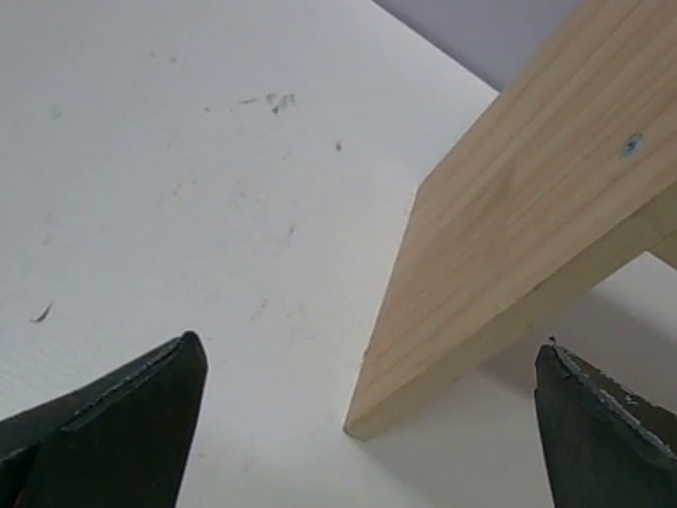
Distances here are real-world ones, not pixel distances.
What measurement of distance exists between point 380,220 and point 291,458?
174mm

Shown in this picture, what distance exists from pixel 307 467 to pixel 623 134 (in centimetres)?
21.5

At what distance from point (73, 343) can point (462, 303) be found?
0.18 m

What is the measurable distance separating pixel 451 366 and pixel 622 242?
0.10 meters

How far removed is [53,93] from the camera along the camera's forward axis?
0.39 metres

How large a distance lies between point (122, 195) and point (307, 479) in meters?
0.18

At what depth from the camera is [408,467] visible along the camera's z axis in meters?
0.36

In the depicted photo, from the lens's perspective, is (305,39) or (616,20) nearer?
(616,20)

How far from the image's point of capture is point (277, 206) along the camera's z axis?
0.42 meters

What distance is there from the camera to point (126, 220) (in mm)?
367

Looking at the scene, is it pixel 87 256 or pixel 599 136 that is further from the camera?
pixel 87 256

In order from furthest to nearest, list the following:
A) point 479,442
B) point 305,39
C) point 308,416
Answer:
point 305,39, point 479,442, point 308,416

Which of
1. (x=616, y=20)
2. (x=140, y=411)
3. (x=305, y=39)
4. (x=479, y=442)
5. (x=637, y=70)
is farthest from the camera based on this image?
(x=305, y=39)

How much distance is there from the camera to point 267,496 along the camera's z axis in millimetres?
321

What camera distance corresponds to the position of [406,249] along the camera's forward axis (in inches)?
16.66

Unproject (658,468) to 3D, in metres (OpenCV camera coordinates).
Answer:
(0.039, 0.026, 0.078)

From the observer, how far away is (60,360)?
0.32 metres

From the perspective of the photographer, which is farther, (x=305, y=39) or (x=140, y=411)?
(x=305, y=39)

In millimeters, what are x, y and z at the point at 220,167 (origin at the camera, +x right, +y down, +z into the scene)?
(-69, -51, 412)

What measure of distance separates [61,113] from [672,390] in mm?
450

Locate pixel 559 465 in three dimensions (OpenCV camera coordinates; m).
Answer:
(0.042, 0.040, 0.124)

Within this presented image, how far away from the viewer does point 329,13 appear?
541mm

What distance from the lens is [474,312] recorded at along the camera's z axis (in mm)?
279
